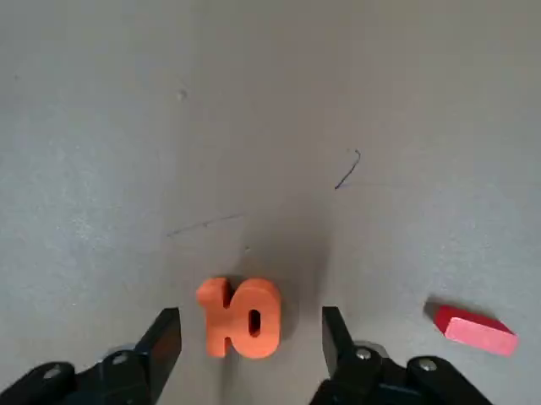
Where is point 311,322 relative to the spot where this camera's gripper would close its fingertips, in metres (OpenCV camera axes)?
(0.029, 0.006, 0.010)

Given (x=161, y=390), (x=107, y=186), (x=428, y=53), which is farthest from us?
(x=107, y=186)

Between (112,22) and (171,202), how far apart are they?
8.8 cm

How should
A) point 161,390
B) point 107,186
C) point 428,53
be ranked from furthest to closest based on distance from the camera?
point 107,186 → point 428,53 → point 161,390

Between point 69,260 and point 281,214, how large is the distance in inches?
4.51

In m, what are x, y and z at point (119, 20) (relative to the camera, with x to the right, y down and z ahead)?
(-0.071, -0.085, 0.150)

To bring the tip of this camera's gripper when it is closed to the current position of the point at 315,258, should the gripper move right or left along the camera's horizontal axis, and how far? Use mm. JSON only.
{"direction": "right", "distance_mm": 30}

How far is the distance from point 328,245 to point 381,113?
2.60 inches

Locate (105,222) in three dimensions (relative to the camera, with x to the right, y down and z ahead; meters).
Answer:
(-0.085, 0.009, 0.166)

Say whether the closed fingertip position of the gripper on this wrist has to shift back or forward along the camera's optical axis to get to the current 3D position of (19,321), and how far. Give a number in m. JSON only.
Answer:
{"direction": "forward", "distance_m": 0.023}

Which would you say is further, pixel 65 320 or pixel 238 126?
pixel 65 320

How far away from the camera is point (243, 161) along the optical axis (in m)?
0.156

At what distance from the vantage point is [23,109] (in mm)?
161

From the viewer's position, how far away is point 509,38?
13.8cm

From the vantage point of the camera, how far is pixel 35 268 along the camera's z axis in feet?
0.568

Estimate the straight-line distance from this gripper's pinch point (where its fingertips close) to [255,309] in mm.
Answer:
5

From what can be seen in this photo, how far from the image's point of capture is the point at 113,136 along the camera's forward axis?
159mm

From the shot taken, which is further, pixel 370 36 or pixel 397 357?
pixel 397 357

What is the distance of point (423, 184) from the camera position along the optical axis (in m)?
0.150

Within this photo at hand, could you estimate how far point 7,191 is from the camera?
0.168m

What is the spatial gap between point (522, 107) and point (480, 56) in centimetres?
2.9

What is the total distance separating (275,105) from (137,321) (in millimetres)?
132

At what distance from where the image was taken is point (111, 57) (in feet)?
0.503

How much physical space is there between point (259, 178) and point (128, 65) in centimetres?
8.1

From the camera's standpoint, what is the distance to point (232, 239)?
0.162m

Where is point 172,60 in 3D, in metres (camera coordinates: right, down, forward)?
(-0.046, -0.067, 0.151)
